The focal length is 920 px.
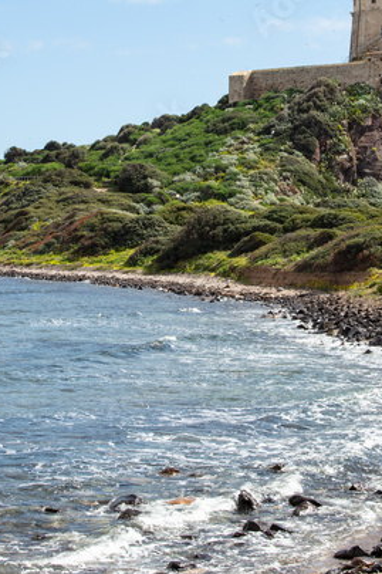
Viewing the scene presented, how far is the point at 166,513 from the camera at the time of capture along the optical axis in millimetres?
13097

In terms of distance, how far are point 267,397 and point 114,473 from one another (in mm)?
7976

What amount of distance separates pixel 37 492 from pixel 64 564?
10.0ft

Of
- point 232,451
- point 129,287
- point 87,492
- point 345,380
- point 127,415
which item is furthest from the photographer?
point 129,287

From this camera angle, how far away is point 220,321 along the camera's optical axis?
1649 inches

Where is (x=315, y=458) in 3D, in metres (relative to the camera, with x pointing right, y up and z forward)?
(2.19, -2.96, 16.38)

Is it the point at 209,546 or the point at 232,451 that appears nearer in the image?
the point at 209,546

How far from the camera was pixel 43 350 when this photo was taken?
103 ft

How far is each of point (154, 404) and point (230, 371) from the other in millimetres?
5444

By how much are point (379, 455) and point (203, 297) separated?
40.4 metres

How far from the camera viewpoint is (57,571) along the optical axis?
1092cm

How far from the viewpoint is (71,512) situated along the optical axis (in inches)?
518

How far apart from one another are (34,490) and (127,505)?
1.59m

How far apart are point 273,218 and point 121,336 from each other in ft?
115

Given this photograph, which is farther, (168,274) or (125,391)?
(168,274)

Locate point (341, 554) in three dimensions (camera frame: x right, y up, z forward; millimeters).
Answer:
(1771, -3111, 11108)

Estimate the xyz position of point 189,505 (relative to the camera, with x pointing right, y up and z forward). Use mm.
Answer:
(-7, -3078, 13531)

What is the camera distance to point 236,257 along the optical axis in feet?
210

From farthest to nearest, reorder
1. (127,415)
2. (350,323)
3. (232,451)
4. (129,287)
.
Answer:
(129,287), (350,323), (127,415), (232,451)

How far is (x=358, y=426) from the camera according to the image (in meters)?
19.1

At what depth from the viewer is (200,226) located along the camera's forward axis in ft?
227

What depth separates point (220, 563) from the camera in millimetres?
11275
